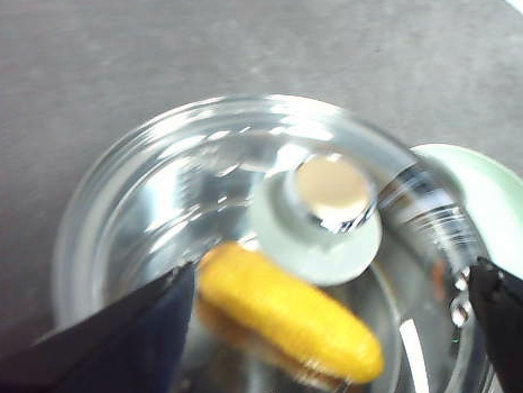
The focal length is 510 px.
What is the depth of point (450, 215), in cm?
33.8
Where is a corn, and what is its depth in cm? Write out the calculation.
Position in the image: (292, 312)
Edges: (204, 258), (379, 374)
Size in pixels = sqrt((379 - 204)**2 + (374 - 258)**2) = 210 px
Physical size ~ 10.4 cm
Depth = focal length * physical size / size in pixels = 510 * 10.4 / 210 = 25.3 cm
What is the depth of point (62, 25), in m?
0.536
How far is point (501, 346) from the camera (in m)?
0.113
